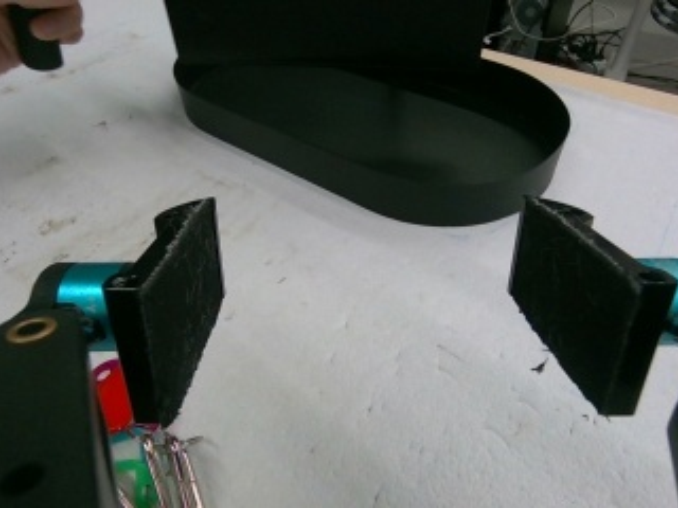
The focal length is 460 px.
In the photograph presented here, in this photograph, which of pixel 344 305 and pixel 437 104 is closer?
pixel 344 305

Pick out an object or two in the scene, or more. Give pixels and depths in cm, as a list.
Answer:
- tray (380, 128): 33.0 cm

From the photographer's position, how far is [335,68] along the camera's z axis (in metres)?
0.40

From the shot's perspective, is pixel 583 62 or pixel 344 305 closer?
pixel 344 305

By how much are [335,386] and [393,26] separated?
288mm

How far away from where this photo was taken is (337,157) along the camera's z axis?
0.26 m

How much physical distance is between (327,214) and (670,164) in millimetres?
218

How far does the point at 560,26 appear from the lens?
5.350ft

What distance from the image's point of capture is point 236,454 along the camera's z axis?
0.573 ft

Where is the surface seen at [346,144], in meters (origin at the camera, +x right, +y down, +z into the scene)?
(0.005, -0.075, 0.317)

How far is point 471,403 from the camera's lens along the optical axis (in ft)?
0.61

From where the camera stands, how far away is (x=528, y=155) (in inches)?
11.73

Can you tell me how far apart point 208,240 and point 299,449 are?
10.9 cm

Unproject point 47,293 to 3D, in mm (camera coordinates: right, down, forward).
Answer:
(-51, 7, 79)

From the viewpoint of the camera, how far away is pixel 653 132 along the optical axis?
0.32 metres

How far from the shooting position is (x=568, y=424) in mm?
179

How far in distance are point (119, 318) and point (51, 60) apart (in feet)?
0.94

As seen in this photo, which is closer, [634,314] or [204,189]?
[634,314]
